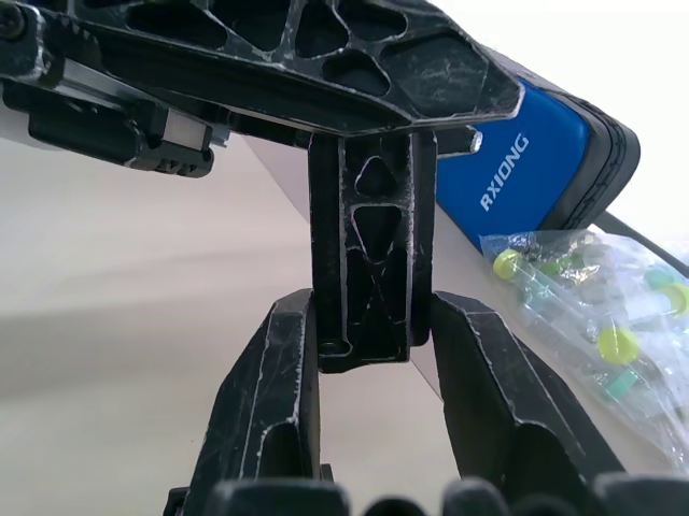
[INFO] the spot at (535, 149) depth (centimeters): 47.3
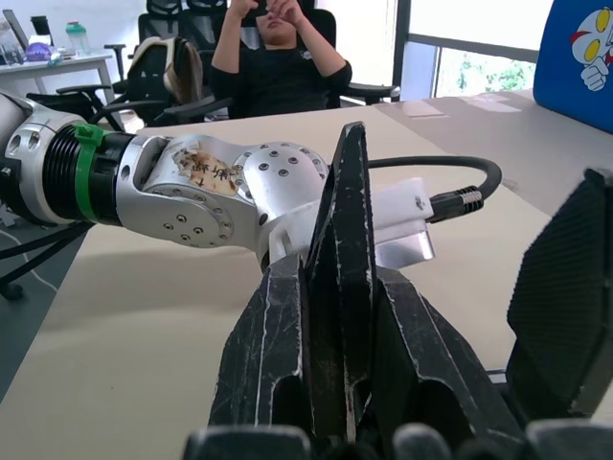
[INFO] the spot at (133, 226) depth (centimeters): 20.9
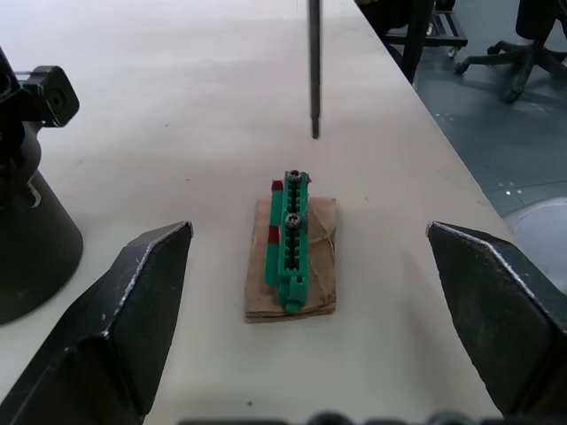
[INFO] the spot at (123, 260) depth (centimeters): 7.3
